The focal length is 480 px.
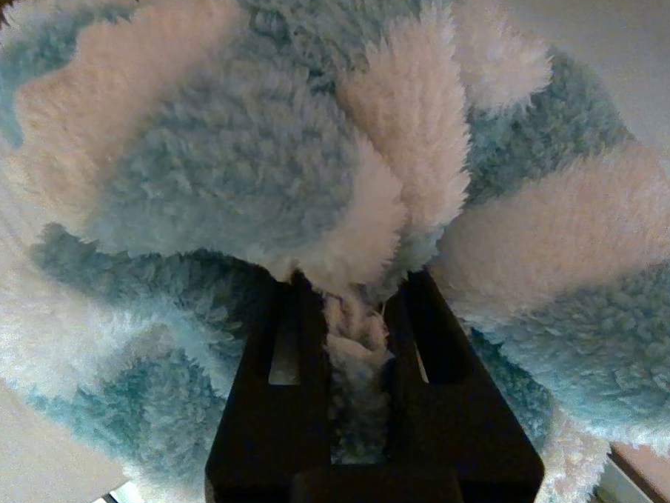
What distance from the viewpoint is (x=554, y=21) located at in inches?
8.40

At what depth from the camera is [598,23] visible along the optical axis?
191mm

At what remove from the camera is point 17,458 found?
323 millimetres

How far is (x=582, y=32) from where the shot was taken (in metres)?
0.203

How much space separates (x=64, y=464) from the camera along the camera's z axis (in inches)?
12.87

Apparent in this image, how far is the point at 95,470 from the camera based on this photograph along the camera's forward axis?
329 mm

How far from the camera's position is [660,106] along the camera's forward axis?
19.2 cm

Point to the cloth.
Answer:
(292,160)

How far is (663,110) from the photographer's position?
0.190 m
